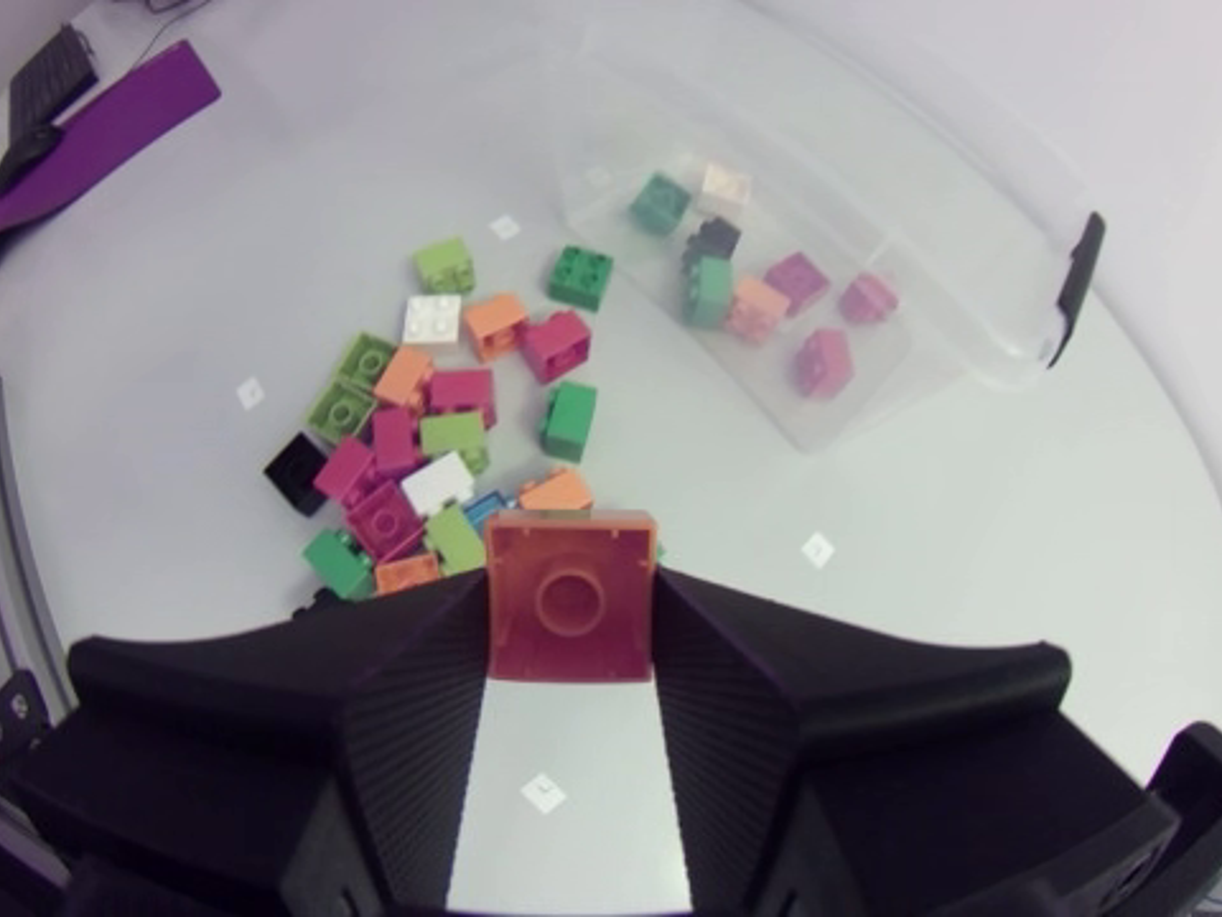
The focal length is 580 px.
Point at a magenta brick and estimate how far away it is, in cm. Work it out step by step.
Pixel: (462, 385)
Edges: (428, 400), (491, 397)
Apparent size = sqrt((491 - 428)**2 + (400 - 397)**2) = 63 px
True size ~ 3.3 cm
Depth = focal length * true size / apparent size = 580 * 3.3 / 63 = 30.4 cm
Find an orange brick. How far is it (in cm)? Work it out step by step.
Pixel: (495, 319)
Edges: (471, 338), (526, 311)
Apparent size = sqrt((526 - 471)**2 + (338 - 311)**2) = 61 px
True size ~ 3.3 cm
Depth = focal length * true size / apparent size = 580 * 3.3 / 61 = 31.4 cm
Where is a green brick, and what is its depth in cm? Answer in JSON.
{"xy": [581, 271], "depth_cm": 33.8}
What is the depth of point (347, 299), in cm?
34.5
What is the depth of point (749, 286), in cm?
25.8
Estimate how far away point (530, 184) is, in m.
0.388
